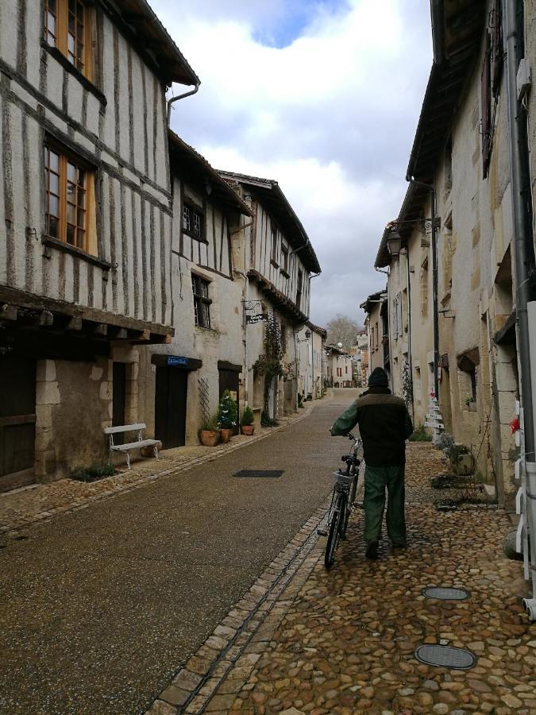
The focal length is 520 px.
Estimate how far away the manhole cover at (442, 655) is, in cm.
256.8
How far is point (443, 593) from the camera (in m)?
3.316
